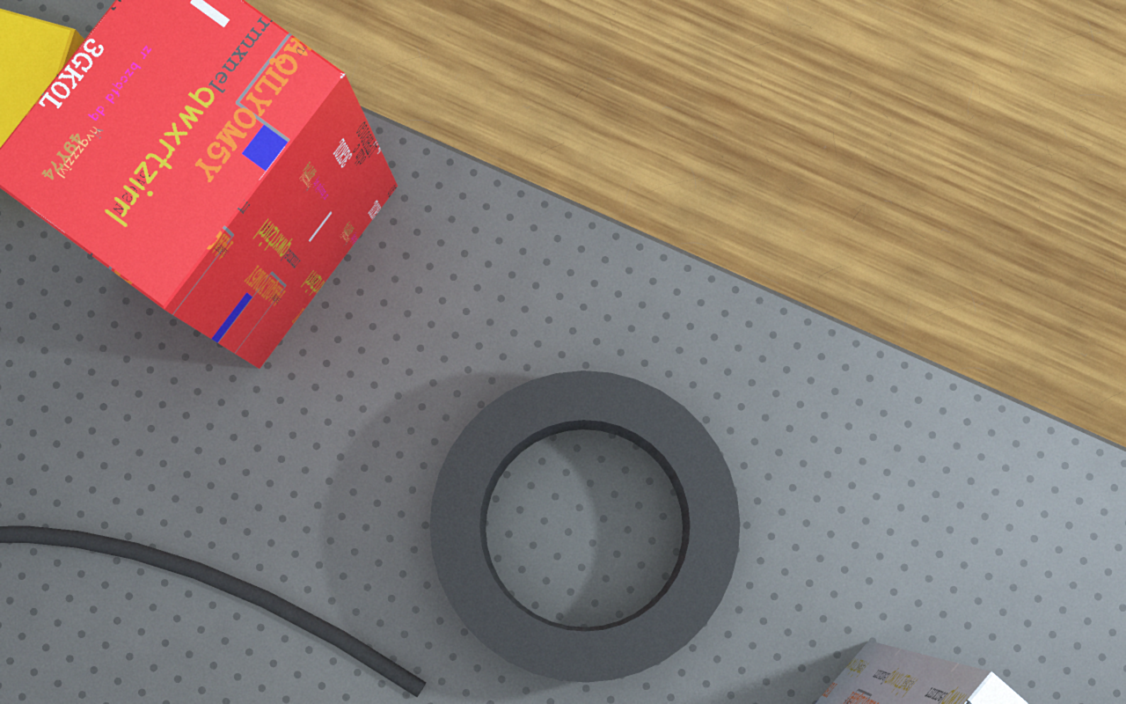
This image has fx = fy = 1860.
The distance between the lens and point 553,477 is 72.0 centimetres.
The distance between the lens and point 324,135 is 58.9 centimetres.
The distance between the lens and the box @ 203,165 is 56.1 centimetres.
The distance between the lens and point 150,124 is 56.3 centimetres.
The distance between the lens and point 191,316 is 58.9 centimetres.
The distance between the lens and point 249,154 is 56.2 centimetres.
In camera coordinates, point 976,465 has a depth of 72.0 centimetres.
